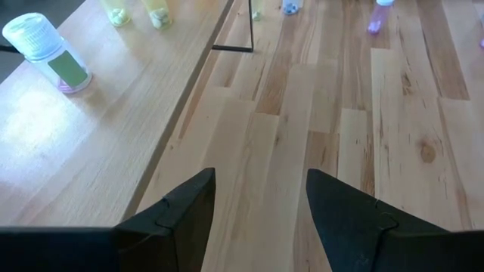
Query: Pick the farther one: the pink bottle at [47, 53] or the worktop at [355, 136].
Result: The worktop
